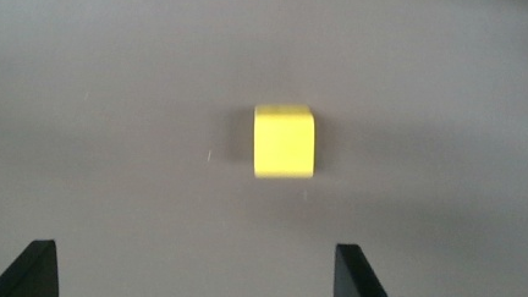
What is the remaining forward travel for the fingers to reach the yellow block @ (284, 130)?
About 22.8 centimeters
How big is the sideways gap from the hand to the yellow block @ (284, 130), and which way?
Right by 5.6 centimeters
